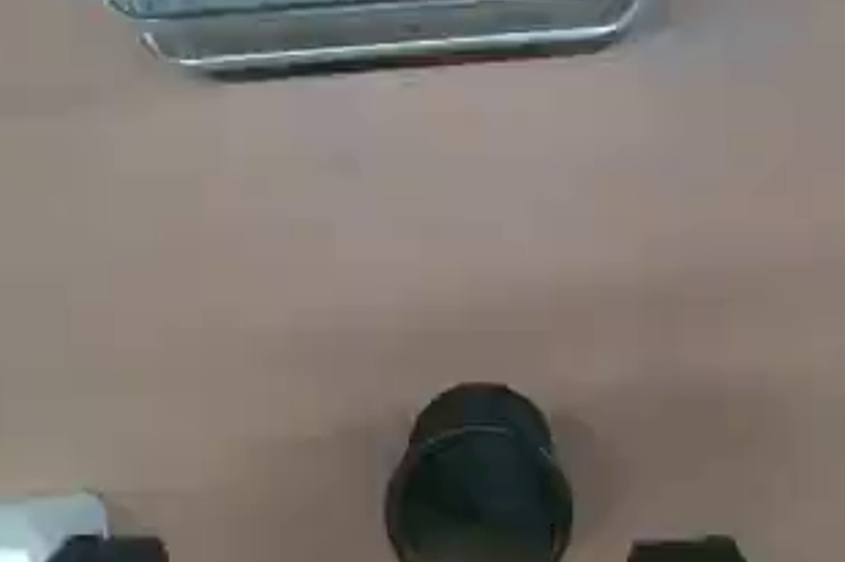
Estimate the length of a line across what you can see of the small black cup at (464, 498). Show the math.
Real size ≈ 8.6 cm
Opposite edges: (388, 526), (558, 466)
Size in pixels = √((558 − 388)² + (526 − 466)²) = 180 px
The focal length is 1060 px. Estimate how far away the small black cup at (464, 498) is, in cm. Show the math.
Depth = focal length × real size ÷ size in pixels = 1060 × 8.6 ÷ 180 = 50.6 cm
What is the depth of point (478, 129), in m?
0.577
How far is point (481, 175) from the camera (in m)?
0.580
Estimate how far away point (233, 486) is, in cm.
59.9
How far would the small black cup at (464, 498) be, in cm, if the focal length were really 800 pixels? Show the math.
Depth = focal length × real size ÷ size in pixels = 800 × 8.6 ÷ 180 = 38.2 cm
